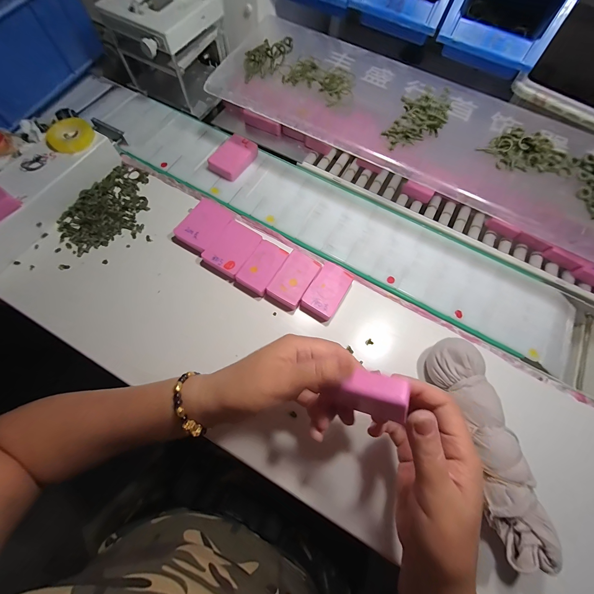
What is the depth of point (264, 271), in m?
0.353
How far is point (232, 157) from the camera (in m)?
0.401
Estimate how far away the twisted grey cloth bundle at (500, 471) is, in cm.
28.0
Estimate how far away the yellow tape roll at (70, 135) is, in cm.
38.1
